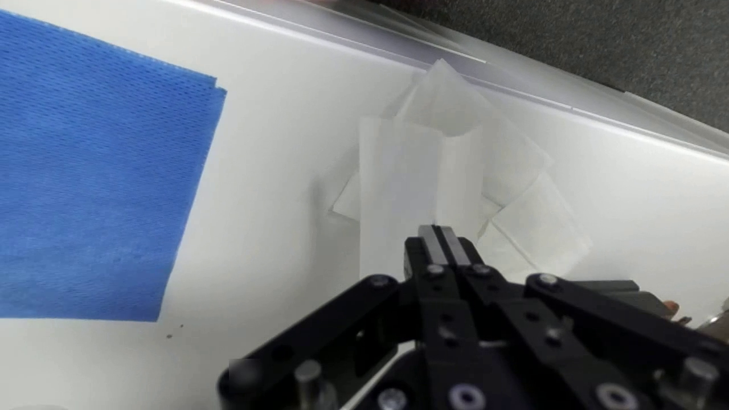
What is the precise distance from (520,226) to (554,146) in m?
0.100

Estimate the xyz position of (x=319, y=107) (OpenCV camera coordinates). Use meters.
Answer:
(-0.030, -0.074, 0.300)

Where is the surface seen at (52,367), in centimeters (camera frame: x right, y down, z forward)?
(-28.9, 15.4, 36.9)

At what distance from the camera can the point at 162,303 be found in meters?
0.365

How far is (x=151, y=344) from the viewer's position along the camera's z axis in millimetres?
392

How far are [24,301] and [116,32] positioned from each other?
236mm

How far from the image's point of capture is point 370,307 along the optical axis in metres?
0.107

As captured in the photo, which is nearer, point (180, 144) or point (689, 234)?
point (180, 144)

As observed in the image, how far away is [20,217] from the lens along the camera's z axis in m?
0.278

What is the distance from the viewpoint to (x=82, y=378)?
0.390m

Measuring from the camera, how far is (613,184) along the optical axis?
0.468m

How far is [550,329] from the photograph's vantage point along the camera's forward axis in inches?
3.57

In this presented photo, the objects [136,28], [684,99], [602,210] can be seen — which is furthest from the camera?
[684,99]

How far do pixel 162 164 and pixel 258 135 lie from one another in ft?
0.238

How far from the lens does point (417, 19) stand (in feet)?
3.478

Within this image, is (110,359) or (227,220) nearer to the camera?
(227,220)

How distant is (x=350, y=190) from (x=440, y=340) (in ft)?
0.886

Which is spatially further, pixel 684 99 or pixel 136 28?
pixel 684 99

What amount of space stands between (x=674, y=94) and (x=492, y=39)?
97.1 cm

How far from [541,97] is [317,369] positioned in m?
0.384

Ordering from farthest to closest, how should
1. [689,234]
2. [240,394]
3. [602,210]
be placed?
[689,234], [602,210], [240,394]

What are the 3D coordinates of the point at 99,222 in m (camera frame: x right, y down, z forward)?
(-0.198, 0.014, 0.300)

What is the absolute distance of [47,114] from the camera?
0.807 feet
